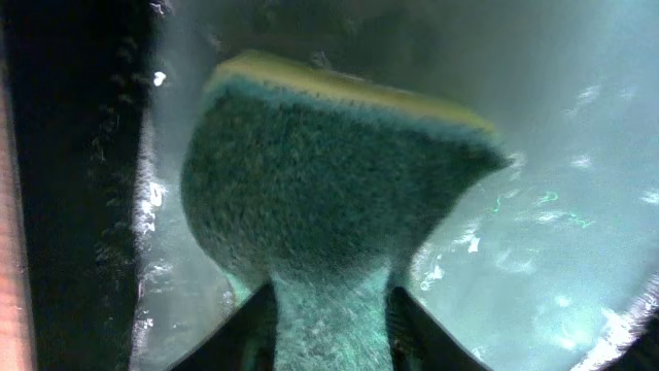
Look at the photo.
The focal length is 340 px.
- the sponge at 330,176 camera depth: 3.0 inches
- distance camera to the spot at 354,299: 3.4 inches
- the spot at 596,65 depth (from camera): 3.4 inches
